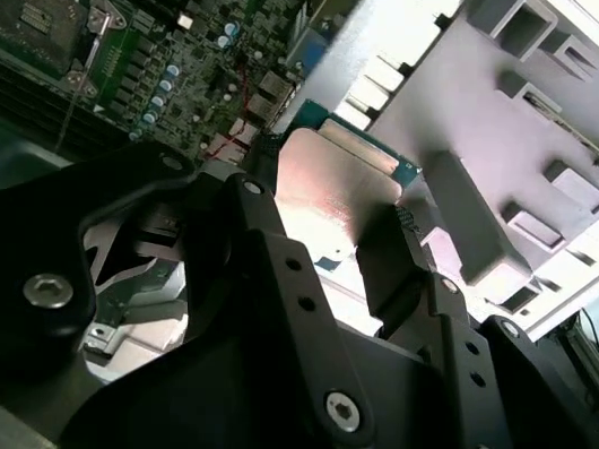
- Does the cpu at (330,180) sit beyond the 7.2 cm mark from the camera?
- Yes
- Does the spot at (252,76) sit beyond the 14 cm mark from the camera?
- Yes
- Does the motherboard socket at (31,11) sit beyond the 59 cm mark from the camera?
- No
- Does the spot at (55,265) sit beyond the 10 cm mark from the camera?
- No
